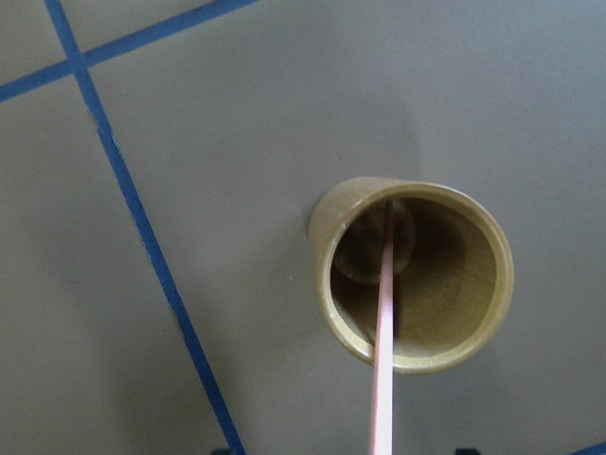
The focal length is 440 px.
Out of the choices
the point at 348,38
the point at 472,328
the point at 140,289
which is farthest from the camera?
the point at 140,289

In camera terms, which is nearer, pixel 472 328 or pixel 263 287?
pixel 472 328

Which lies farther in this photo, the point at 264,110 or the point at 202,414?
the point at 202,414

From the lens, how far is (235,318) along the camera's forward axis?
315mm

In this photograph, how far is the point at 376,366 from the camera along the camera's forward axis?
15.4 centimetres

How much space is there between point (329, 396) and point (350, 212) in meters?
0.206

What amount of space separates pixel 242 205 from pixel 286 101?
7.6 cm

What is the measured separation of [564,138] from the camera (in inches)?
11.72

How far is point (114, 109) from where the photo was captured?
0.296m

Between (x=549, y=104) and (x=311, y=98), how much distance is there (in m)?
0.161

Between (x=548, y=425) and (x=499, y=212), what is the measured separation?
164 millimetres

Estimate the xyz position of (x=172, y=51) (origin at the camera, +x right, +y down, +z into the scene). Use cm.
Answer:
(-8.7, -11.6, 29.1)

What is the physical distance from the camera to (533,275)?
1.015ft

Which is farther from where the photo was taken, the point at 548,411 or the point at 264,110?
the point at 548,411

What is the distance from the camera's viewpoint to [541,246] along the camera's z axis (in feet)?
1.007

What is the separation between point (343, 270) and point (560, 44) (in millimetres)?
209

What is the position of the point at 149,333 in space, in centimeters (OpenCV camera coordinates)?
(-11.2, 7.7, 31.6)

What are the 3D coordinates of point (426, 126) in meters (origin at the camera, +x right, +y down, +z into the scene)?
(0.083, -0.068, 0.297)

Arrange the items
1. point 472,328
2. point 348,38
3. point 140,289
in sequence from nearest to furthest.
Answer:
point 472,328 < point 348,38 < point 140,289

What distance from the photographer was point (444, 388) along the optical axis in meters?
0.320

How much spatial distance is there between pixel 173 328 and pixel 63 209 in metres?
0.113

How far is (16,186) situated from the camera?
0.302 m

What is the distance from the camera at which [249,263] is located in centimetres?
31.0
